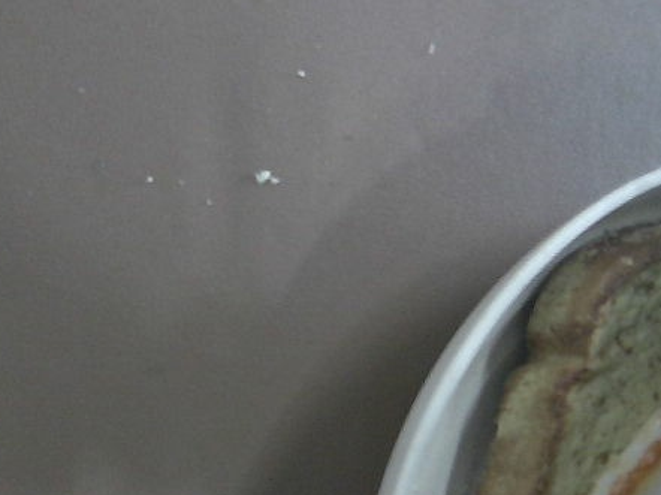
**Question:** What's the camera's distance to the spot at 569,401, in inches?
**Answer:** 5.4

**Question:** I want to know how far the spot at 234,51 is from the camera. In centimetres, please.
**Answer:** 15.3

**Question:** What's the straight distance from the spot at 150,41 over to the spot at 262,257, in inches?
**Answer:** 2.1

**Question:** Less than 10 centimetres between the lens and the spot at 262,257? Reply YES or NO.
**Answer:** NO.

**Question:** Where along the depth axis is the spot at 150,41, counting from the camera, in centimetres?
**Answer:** 14.8

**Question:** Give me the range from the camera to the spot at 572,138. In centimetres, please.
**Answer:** 18.1

